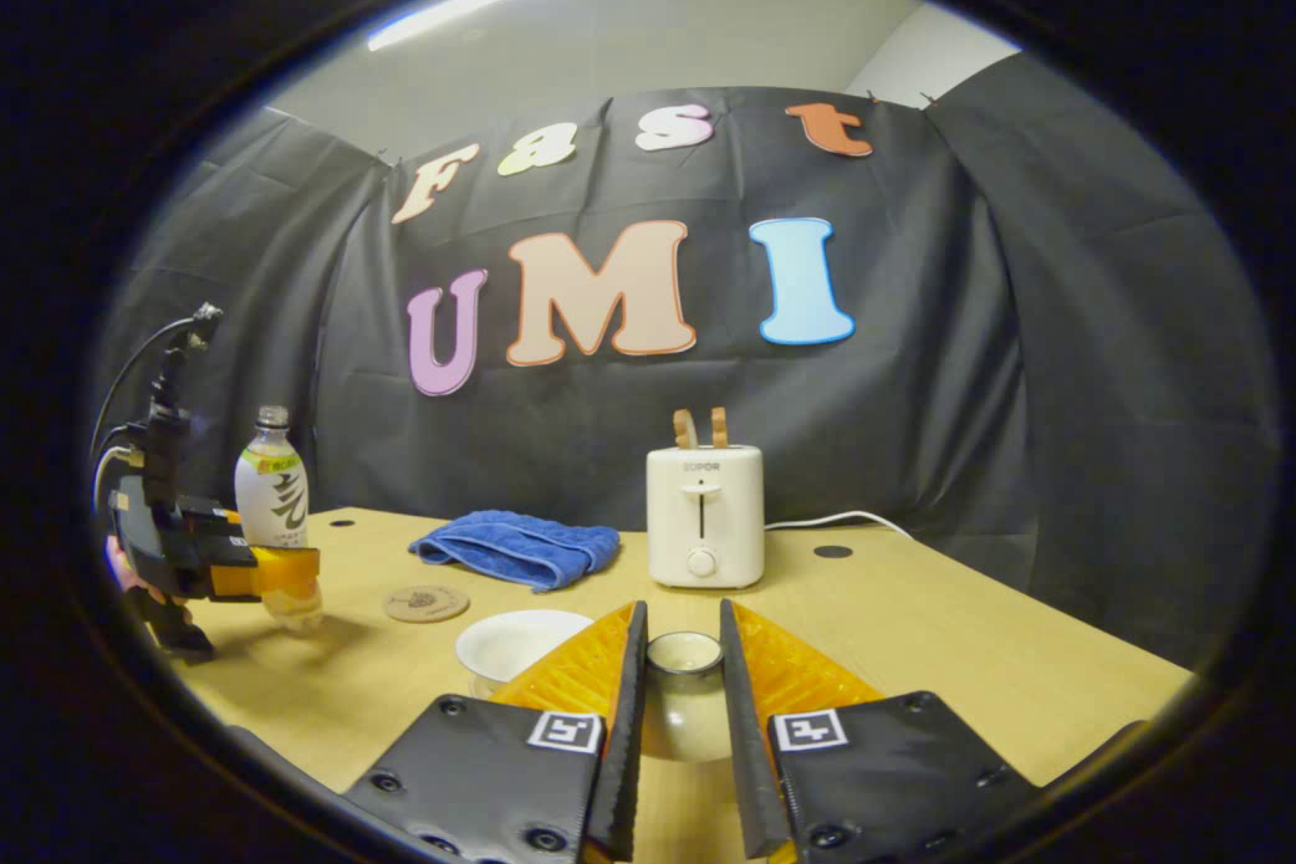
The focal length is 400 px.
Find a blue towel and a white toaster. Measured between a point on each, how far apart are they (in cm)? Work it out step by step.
Blue towel: at (534, 551), depth ≈ 45.3 cm
White toaster: at (705, 480), depth ≈ 41.9 cm
Offset across the image ≈ 23.5 cm
Depth offset = 45.3 - 41.9 = 3.4 cm
Total distance = sqrt(offset across the image^2 + depth offset^2) = sqrt(23.5^2 + 3.4^2) = 23.7 cm
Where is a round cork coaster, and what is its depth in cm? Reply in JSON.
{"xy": [418, 604], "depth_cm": 30.6}
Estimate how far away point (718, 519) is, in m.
0.417
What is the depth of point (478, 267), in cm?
72.5
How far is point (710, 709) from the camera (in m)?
0.098
